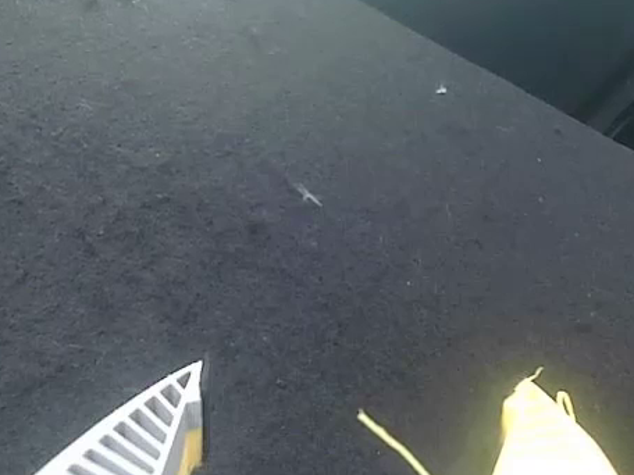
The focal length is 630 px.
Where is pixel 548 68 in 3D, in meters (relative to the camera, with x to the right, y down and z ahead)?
(0.227, -0.166, 0.649)

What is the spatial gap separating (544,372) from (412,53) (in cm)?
22.2

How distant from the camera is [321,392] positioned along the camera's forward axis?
228 mm

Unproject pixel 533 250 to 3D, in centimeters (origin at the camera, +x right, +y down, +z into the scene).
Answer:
(10.4, 0.7, 31.3)

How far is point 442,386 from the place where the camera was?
0.804 feet

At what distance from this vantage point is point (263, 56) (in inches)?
14.04

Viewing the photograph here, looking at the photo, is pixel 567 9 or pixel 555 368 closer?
pixel 555 368

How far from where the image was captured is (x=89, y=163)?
0.27 m

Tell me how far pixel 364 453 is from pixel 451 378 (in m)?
0.05

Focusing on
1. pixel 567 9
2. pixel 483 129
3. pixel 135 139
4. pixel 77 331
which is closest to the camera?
pixel 77 331

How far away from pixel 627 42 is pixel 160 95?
1.554ft

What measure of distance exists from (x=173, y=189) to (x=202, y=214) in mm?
18

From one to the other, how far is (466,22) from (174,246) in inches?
19.80

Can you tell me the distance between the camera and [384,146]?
1.095ft

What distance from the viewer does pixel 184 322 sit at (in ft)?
0.75

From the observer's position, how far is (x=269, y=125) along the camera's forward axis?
318mm

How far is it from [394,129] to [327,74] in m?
0.05

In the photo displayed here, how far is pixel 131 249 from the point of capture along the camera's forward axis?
24.4 cm

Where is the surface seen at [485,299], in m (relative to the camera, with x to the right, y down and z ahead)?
(0.074, 0.027, 0.283)

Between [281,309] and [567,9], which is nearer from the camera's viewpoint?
[281,309]

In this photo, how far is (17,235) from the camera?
233 mm

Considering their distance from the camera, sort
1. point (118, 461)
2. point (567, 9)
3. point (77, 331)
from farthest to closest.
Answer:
point (567, 9) → point (77, 331) → point (118, 461)
